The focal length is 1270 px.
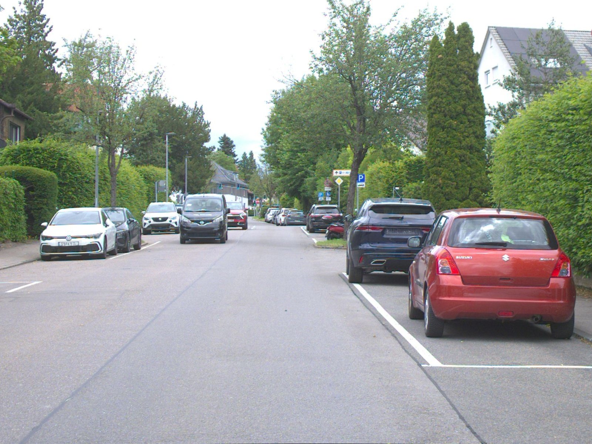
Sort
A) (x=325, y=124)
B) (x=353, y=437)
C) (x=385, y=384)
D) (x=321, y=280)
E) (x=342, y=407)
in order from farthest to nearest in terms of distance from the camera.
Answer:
(x=325, y=124) > (x=321, y=280) > (x=385, y=384) > (x=342, y=407) > (x=353, y=437)

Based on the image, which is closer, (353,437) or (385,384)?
(353,437)

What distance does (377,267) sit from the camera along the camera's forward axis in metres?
24.2

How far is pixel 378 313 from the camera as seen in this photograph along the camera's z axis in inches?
699

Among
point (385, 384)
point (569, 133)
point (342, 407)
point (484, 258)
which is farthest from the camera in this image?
point (569, 133)

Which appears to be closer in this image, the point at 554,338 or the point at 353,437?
the point at 353,437

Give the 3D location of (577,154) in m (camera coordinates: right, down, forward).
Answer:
(4.40, -1.05, 19.76)

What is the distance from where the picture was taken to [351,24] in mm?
47331

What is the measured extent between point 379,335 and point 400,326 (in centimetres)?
113

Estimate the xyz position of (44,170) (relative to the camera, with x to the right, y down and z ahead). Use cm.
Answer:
(-962, -196, 4861)

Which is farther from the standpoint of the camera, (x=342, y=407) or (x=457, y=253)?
(x=457, y=253)

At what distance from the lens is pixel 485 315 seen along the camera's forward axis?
45.8 ft

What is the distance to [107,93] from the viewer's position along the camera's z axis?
46710mm

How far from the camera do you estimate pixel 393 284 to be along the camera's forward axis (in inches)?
943

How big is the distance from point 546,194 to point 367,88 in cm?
2489

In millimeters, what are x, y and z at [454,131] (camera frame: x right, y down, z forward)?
(5291, -2987, 42255)

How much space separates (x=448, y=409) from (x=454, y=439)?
1.19 m

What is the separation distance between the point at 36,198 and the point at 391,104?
13702mm

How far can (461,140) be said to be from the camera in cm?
4223

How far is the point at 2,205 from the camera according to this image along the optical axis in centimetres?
3923

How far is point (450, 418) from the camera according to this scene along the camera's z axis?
9164mm

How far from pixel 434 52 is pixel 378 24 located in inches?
145

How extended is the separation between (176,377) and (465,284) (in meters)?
4.20
